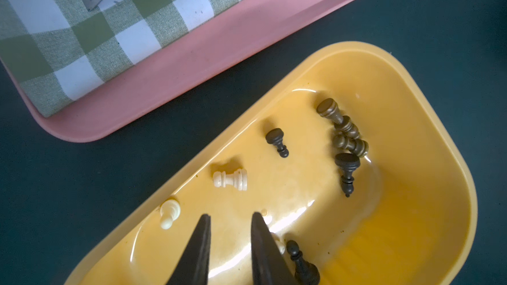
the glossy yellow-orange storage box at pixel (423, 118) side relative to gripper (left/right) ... right
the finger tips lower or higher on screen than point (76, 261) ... higher
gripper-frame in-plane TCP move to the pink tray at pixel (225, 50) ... left: 0.4 cm, then up: 6.4 cm
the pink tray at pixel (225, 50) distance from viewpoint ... 15.7 cm
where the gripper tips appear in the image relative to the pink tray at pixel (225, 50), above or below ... below
